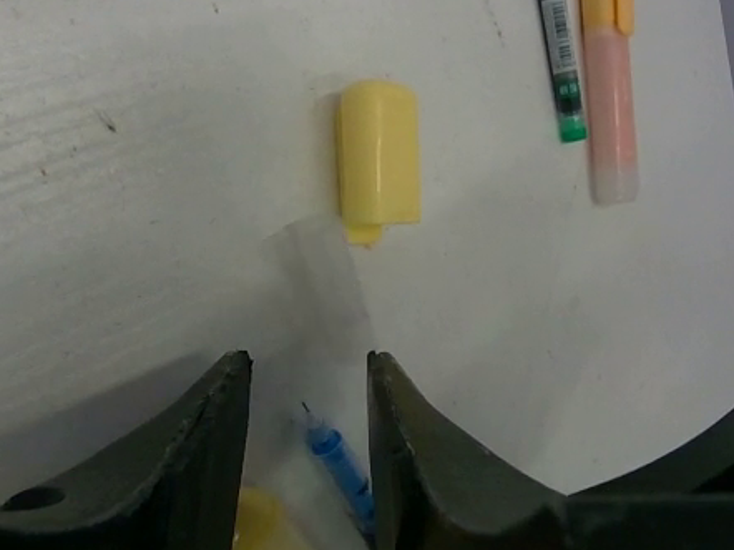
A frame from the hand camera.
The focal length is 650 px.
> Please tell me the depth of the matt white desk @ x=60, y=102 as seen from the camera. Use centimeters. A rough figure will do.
13 centimeters.
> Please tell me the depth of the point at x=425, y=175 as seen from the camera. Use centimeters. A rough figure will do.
21 centimeters.
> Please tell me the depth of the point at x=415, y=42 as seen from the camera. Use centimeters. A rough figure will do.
21 centimeters.
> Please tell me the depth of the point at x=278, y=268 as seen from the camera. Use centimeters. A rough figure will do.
17 centimeters.
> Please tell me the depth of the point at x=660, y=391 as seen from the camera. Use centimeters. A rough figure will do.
34 centimeters.
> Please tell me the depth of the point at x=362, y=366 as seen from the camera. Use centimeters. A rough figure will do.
19 centimeters.
